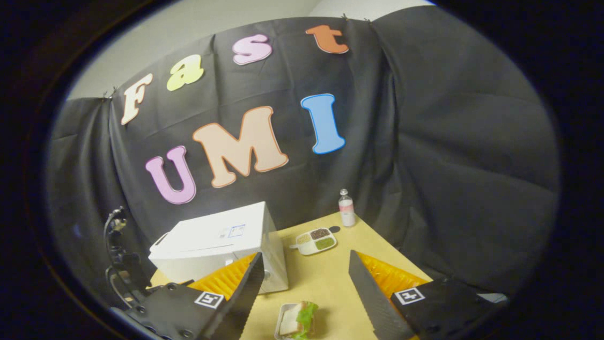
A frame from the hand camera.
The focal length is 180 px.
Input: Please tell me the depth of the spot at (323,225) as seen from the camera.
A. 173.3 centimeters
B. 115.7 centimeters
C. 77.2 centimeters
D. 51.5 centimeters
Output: C
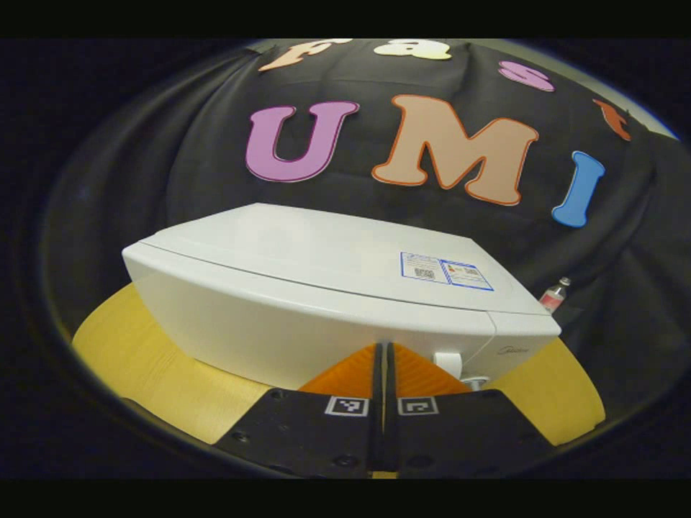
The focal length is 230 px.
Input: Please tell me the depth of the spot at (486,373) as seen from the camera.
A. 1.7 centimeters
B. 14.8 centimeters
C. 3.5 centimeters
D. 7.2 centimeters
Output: B
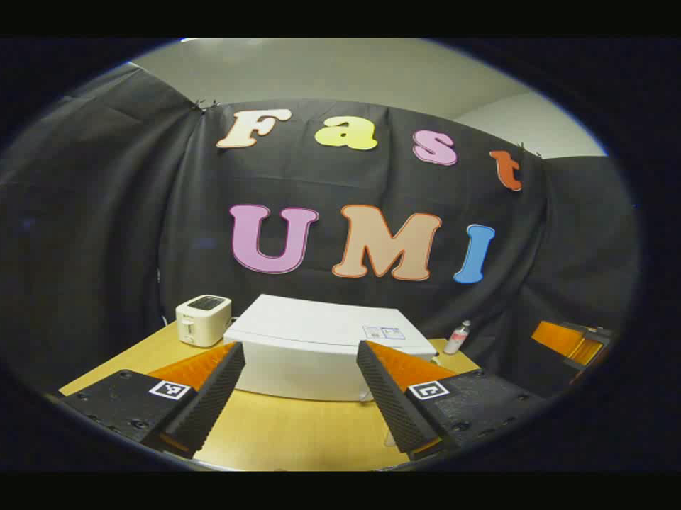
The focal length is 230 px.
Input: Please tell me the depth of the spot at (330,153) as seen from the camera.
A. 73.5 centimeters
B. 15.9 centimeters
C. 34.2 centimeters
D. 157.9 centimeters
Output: A
